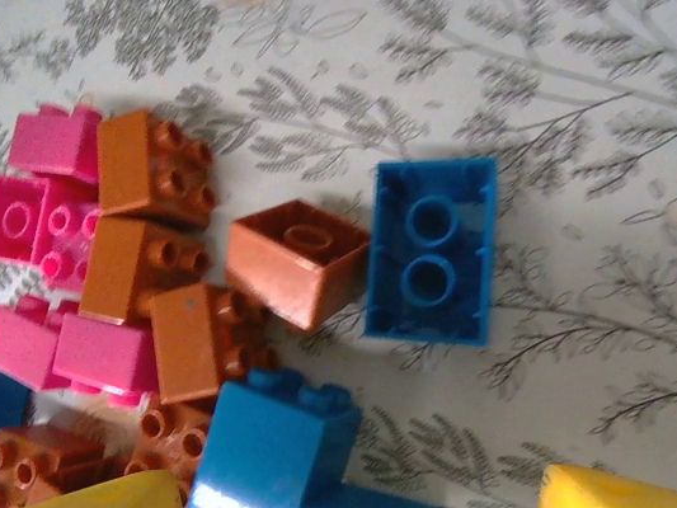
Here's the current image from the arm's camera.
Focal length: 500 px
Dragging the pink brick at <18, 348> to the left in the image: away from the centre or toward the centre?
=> Away from the centre.
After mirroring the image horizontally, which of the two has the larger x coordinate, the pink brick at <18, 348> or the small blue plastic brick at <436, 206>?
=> The pink brick.
